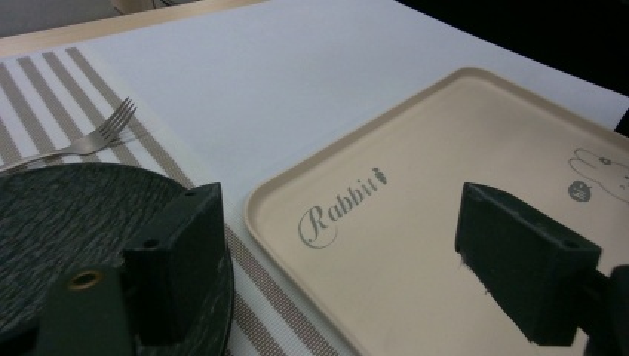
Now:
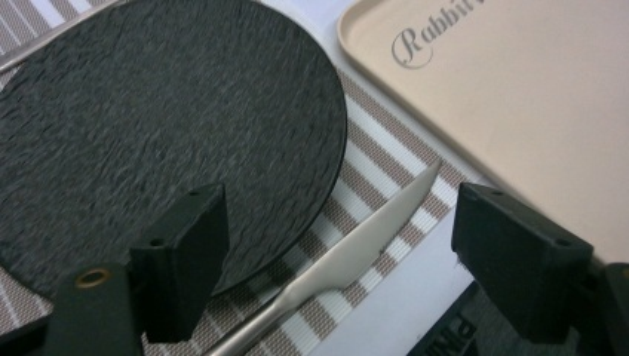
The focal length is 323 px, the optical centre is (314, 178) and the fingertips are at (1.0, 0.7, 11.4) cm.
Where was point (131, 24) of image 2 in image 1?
[30, 190]
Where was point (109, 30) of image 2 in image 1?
[3, 195]
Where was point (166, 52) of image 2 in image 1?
[62, 221]
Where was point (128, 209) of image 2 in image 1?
out of view
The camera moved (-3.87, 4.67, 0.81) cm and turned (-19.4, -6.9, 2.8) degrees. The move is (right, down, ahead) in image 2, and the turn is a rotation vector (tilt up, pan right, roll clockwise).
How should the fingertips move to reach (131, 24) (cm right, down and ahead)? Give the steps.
Same point in image 1: (30, 190)
Lens distortion: small
With the camera's turn undone = (30, 190) rotated by (19.4, 6.9, -2.8) degrees = (82, 94)
Shift in y = 94 - 24 = 70 px
Pixels from centre = 94 - 178 = -84 px
Depth = (focal length * move down - pixels from centre * move ahead) / shift = (323 * 4.67 - (-84) * 0.81) / 70 = (1508.41 - (-68.04)) / 70 = 1576.45 / 70 = 22.5 cm
Right of the camera ~ -12.9 cm
Down from the camera ~ -10.9 cm
Offset = (right, down, depth) - fingertips = (-12.9, -10.9, 22.5) - (1.0, 0.7, 11.4) = (-13.9, -11.6, 11.1) cm
Between the fingers? no
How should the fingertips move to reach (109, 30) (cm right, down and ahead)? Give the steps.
Same point in image 1: (3, 195)
Lens distortion: small
With the camera's turn undone = (3, 195) rotated by (19.4, 6.9, -2.8) degrees = (61, 100)
Shift in y = 100 - 30 = 70 px
Pixels from centre = 100 - 178 = -78 px
Depth = (focal length * move down - pixels from centre * move ahead) / shift = (323 * 4.67 - (-78) * 0.81) / 70 = (1508.41 - (-63.18)) / 70 = 1571.59 / 70 = 22.5 cm
Right of the camera ~ -14.5 cm
Down from the camera ~ -10.4 cm
Offset = (right, down, depth) - fingertips = (-14.5, -10.4, 22.5) - (1.0, 0.7, 11.4) = (-15.5, -11.1, 11.1) cm
Between the fingers? no
